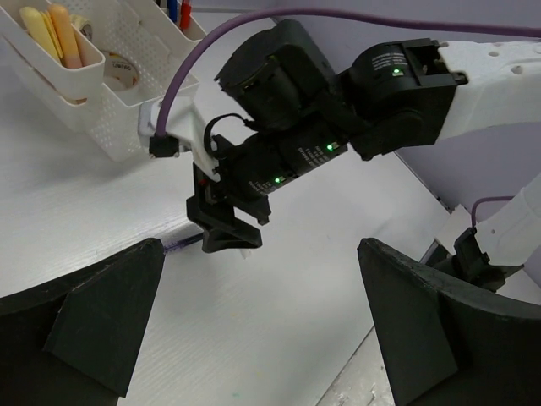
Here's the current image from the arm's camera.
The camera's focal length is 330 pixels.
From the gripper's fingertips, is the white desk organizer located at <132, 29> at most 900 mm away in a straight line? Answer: Yes.
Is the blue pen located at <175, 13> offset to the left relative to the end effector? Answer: Yes.
